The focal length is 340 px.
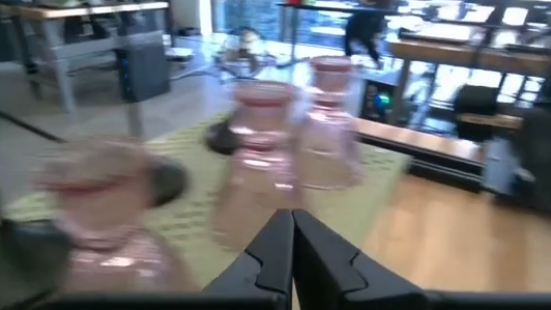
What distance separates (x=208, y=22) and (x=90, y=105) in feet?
7.74

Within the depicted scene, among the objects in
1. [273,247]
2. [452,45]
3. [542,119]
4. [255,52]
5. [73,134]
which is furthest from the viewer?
[255,52]

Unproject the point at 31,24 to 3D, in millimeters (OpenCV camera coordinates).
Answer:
(-2086, -1117, 2807)

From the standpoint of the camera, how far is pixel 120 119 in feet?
9.23

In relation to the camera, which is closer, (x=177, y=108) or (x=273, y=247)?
(x=273, y=247)

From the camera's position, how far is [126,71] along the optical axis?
3.09 m

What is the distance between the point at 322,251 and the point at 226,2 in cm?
510.0

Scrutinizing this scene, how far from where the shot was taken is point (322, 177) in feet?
0.88

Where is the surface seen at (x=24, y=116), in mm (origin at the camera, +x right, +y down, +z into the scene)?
(-2146, -328, 2772)

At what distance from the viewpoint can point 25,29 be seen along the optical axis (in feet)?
9.79

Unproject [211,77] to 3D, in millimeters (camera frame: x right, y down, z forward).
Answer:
(-778, -942, 4097)

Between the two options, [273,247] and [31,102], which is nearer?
[273,247]

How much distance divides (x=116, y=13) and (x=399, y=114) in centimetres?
272.9

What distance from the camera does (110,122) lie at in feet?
9.05

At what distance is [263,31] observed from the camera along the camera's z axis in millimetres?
4643

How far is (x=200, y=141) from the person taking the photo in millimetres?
335

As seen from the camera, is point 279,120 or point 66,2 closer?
point 279,120

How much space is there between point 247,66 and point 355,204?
12.651 feet

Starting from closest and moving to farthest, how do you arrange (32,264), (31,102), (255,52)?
(32,264)
(31,102)
(255,52)

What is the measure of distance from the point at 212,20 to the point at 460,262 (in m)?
5.02

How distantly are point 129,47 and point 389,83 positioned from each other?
7.454ft

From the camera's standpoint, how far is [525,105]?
11.58 inches

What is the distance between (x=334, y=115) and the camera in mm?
266
